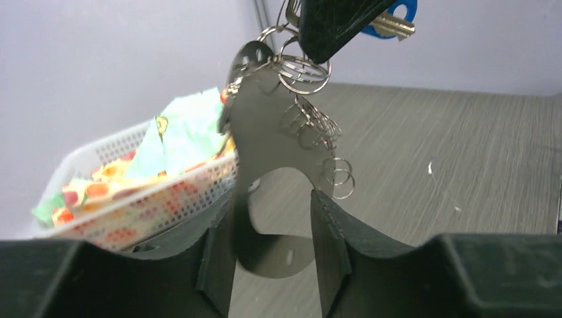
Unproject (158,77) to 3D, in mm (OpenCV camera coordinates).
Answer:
(-291, -197, 676)

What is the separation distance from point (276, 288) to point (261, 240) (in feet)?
0.76

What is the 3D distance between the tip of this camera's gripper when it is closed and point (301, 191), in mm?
324

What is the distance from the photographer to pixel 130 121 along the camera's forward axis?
0.65 metres

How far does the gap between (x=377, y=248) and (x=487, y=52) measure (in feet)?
2.23

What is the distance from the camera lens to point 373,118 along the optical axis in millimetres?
604

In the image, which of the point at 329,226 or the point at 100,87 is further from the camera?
the point at 100,87

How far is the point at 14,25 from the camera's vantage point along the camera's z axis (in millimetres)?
478

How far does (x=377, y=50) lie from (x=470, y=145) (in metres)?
0.35

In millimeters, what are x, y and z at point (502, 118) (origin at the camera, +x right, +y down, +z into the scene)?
(397, -75, 506)

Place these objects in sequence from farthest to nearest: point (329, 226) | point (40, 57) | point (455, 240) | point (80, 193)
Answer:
point (40, 57), point (80, 193), point (329, 226), point (455, 240)

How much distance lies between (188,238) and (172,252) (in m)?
0.02

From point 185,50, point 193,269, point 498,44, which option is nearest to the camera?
point 193,269

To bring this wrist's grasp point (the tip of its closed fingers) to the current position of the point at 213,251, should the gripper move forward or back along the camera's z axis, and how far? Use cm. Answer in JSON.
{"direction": "back", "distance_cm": 6.0}

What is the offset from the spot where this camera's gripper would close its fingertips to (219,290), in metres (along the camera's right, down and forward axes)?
(-0.019, 0.027, -0.052)

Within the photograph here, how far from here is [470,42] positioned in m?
0.58

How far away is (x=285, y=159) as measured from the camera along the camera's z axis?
5.68 inches

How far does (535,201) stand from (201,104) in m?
0.56

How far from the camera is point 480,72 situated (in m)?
0.59

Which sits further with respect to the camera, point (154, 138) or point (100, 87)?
point (100, 87)

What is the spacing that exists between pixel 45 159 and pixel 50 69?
0.554ft

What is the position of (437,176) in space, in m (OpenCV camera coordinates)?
(0.236, 0.024, 0.430)

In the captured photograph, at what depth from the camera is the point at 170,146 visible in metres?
0.52

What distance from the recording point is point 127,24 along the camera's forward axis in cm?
60.3

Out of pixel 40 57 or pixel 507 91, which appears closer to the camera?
pixel 40 57

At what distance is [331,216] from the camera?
10.4 centimetres

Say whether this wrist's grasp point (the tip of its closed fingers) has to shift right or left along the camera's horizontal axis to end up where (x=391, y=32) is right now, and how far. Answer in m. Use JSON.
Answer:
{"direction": "right", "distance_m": 0.046}
